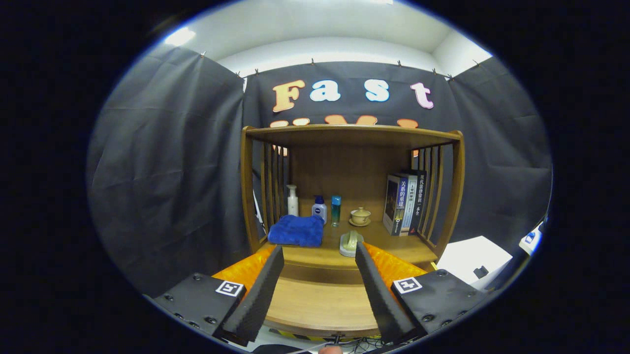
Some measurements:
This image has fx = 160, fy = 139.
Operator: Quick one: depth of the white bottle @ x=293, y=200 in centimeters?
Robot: 69.7 cm.
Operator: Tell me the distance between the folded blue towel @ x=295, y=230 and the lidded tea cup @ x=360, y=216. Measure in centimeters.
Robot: 29.5 cm.
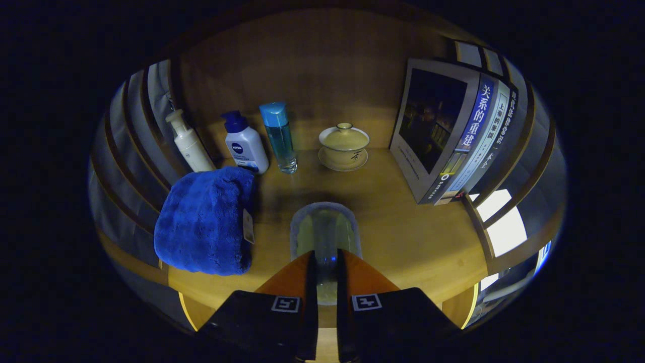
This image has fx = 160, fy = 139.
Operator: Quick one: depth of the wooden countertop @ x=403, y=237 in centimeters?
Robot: 21.4 cm.
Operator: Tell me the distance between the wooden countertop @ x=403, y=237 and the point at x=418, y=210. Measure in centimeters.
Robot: 6.3 cm.
